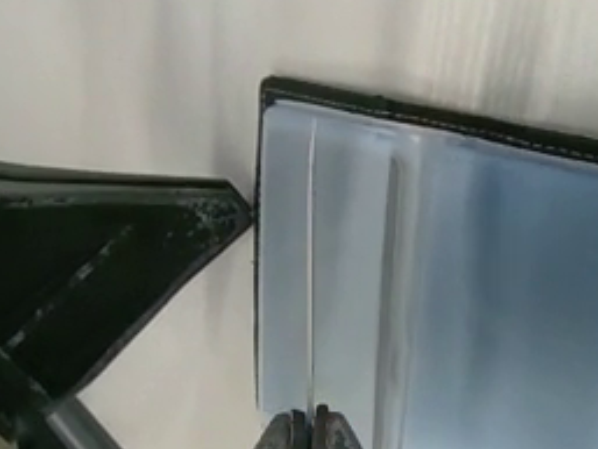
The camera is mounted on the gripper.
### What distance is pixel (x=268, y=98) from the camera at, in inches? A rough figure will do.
10 inches.

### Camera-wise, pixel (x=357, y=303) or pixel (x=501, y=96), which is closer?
Pixel (x=501, y=96).

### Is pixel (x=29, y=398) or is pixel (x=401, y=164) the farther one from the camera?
Pixel (x=29, y=398).

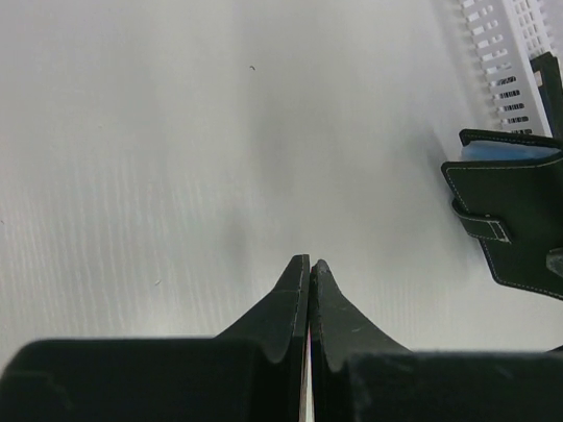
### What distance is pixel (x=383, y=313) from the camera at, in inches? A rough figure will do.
10 inches.

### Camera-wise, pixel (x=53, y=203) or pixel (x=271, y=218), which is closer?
Pixel (x=53, y=203).

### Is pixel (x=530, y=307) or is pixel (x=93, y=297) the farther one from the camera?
Pixel (x=530, y=307).

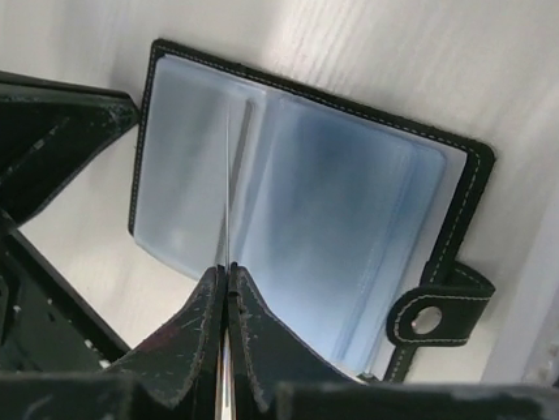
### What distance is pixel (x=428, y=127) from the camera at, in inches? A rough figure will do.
7 inches.

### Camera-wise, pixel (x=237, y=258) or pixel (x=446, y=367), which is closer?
Pixel (x=446, y=367).

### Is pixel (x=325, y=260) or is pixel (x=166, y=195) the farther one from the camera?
Pixel (x=166, y=195).

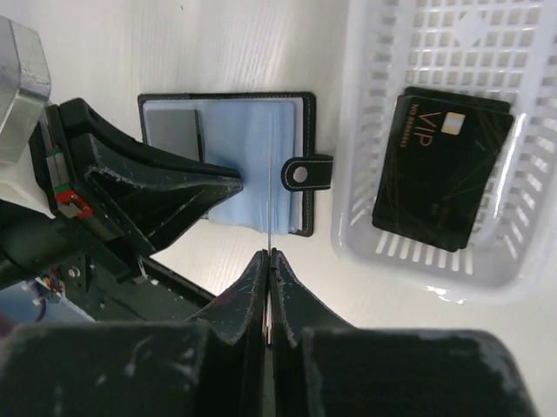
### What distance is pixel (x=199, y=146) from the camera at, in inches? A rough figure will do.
11 inches.

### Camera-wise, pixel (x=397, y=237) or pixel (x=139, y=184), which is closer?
Pixel (x=139, y=184).

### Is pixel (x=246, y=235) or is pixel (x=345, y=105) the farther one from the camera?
Pixel (x=246, y=235).

